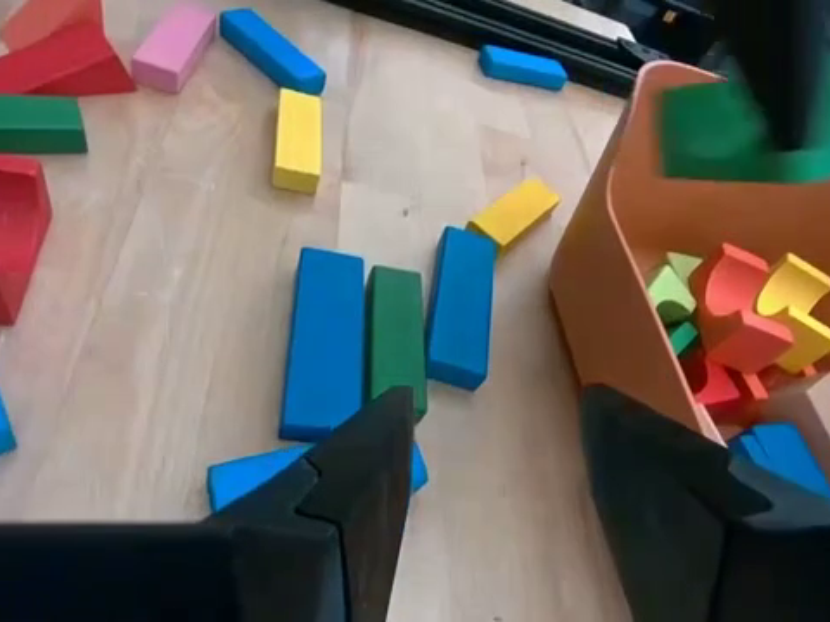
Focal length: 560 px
If the long blue block at x=509, y=66 started tipping sideways toward the long yellow block at x=296, y=170, which side of the long blue block at x=509, y=66, right or left as the camera sees it, would need a brace? Return JSON.
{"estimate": "left"}

Should a gripper that must stay clear of the pink block at x=170, y=52 avoid moving right from the long blue block at x=509, y=66, as seen by the camera? Return JSON.
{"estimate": "no"}

Sorting the long yellow block at x=296, y=170 and the pink block at x=170, y=52 by pixel row counted from the top, largest first, which ends up first in the list: the long yellow block at x=296, y=170 or the pink block at x=170, y=52? Return JSON.
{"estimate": "the long yellow block"}

If I pad the canvas so the pink block at x=170, y=52 ends up centred, which side needs no padding, left or right? Return JSON.
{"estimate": "right"}

